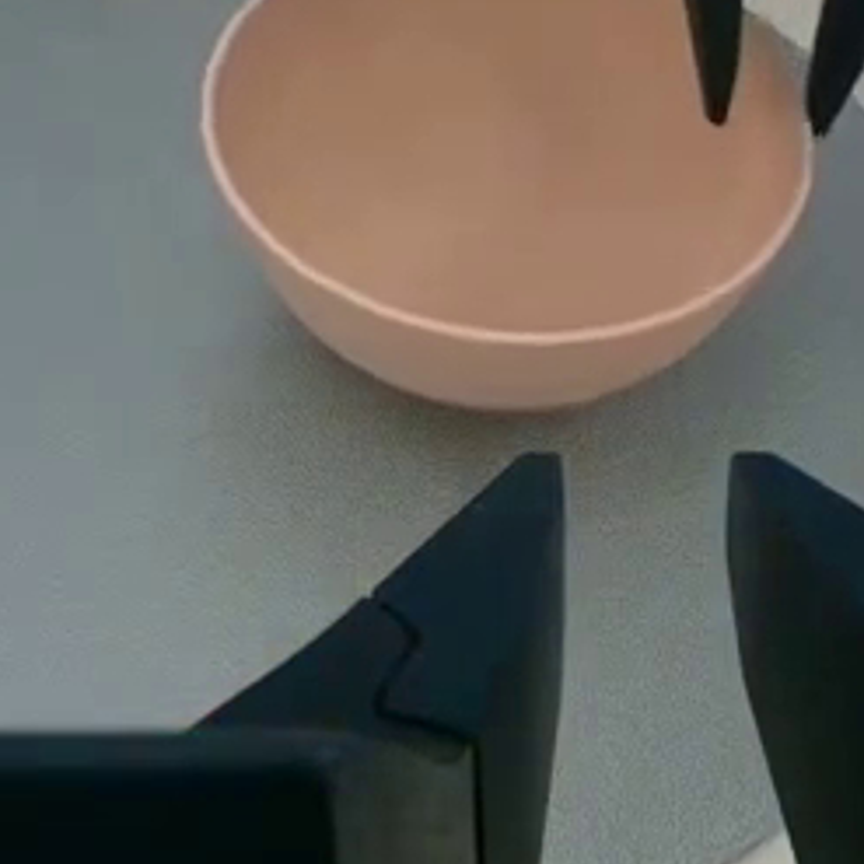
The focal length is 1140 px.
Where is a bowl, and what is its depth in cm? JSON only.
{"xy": [498, 148], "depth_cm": 34.1}
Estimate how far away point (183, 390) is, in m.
0.302
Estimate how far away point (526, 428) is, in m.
0.309
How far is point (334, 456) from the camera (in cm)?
29.6
